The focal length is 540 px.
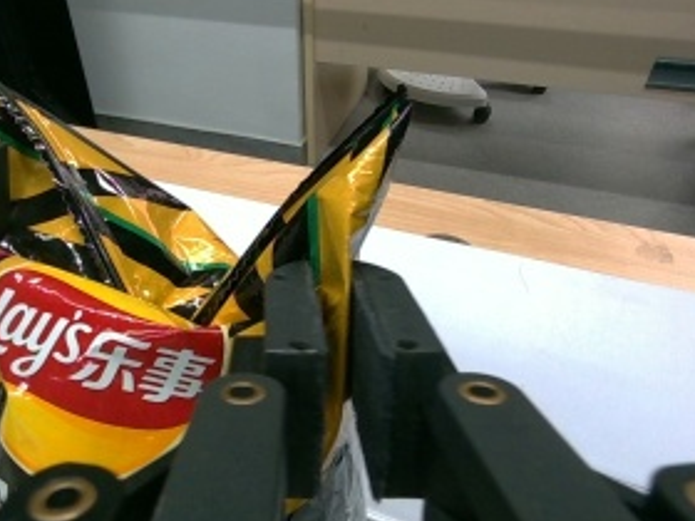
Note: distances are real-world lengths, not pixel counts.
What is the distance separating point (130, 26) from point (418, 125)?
95.7 cm

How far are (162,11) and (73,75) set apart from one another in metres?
0.306

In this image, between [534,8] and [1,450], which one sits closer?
[1,450]

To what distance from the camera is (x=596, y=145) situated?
1.775 meters

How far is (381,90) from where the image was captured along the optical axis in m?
2.054

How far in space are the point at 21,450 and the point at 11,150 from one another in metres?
0.082

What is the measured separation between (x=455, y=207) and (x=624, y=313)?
160mm

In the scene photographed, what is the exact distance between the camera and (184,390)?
101 mm

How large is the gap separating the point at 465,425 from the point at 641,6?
1.377 m

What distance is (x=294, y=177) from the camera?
1.628 feet

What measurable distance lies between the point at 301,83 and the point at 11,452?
58.27 inches

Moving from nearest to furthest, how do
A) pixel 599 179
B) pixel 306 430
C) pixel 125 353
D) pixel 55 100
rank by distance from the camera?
pixel 306 430 → pixel 125 353 → pixel 55 100 → pixel 599 179

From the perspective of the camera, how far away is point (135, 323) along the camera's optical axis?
10.0cm

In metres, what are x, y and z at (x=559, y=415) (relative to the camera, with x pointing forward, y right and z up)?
(0.292, 0.109, -0.081)

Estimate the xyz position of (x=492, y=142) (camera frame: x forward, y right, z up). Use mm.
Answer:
(1782, 452, 372)

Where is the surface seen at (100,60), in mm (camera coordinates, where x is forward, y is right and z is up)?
(1610, -769, 624)

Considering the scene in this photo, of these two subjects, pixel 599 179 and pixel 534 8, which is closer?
pixel 534 8

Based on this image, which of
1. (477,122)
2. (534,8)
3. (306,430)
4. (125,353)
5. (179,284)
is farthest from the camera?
(477,122)

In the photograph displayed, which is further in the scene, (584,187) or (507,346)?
(584,187)

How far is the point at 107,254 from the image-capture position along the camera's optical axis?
13.6 centimetres

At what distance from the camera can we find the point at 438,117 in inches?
75.00

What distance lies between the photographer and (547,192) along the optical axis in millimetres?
1570

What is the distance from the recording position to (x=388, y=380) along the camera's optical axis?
7.5cm
